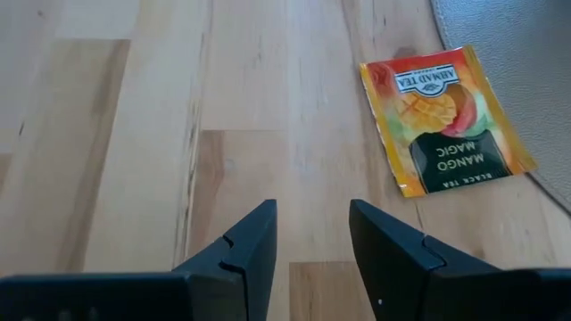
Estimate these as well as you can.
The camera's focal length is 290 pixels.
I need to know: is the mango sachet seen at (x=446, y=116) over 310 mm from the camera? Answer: no
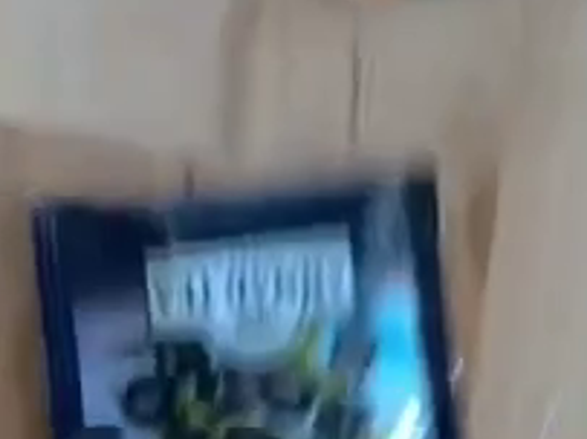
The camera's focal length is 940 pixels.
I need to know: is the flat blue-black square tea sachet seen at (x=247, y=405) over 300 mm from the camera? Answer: no
